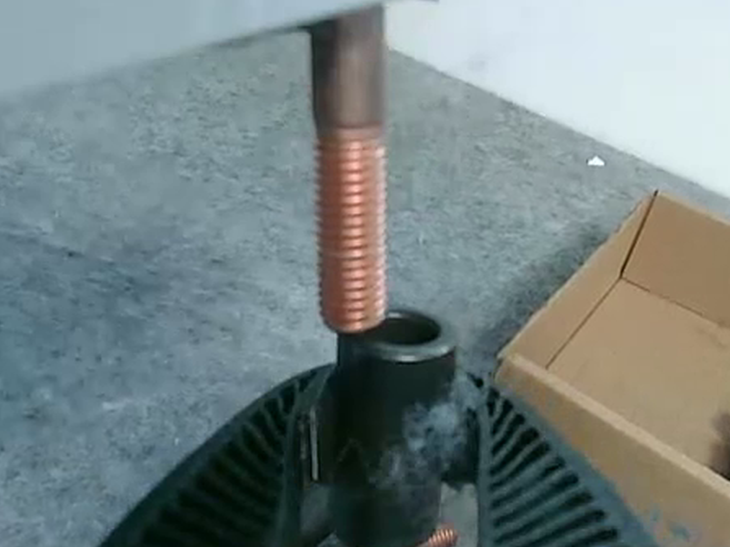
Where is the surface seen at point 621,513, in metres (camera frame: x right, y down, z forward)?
(0.031, 0.029, 0.089)

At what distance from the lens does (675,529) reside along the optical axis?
211mm

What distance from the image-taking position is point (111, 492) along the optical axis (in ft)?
0.774

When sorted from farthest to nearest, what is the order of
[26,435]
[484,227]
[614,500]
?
1. [484,227]
2. [26,435]
3. [614,500]

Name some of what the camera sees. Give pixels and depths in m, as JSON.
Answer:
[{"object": "black sleeve", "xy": [392, 462], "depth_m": 0.112}]

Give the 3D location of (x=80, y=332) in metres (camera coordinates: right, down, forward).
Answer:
(-0.104, 0.021, 0.285)

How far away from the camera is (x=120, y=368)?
0.900ft

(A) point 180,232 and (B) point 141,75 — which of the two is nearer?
(A) point 180,232

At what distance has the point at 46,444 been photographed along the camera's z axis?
0.246 m

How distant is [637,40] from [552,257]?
168 millimetres

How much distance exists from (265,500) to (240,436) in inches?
0.47

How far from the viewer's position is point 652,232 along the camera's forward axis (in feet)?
1.082

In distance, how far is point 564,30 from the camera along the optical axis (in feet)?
1.505

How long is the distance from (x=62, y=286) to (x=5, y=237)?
4.0 centimetres

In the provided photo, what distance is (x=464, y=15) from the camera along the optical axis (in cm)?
49.8

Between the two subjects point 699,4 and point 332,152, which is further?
point 699,4

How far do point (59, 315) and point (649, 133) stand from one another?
0.354m

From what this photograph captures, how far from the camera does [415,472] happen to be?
0.113 m
